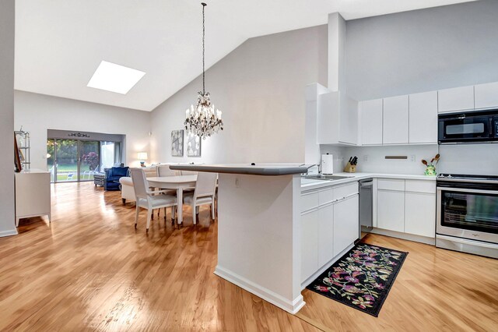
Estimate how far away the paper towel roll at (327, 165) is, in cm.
359.8
